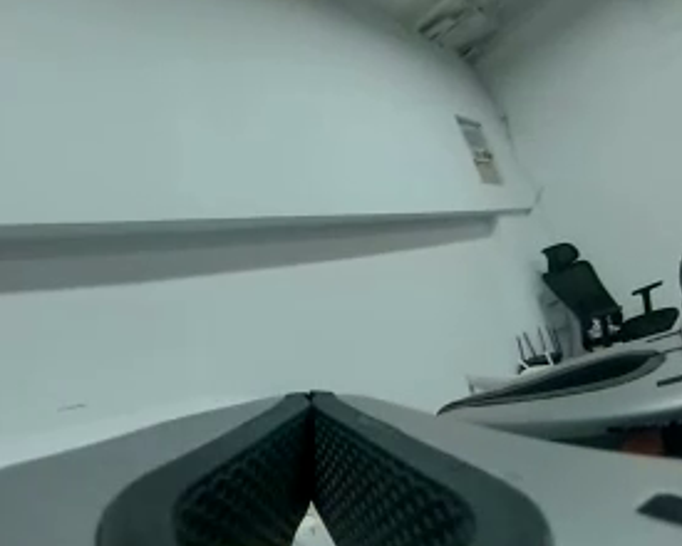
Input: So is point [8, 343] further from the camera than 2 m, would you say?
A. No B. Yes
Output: A. No
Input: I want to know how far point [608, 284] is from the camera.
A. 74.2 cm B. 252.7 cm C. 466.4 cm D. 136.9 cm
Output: B. 252.7 cm
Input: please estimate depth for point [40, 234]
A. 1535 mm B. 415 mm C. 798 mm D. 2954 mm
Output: C. 798 mm
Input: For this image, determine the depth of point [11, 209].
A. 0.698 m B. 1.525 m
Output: A. 0.698 m
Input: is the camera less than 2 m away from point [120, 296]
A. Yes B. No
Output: A. Yes
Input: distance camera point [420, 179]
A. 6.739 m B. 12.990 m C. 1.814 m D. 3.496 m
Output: C. 1.814 m
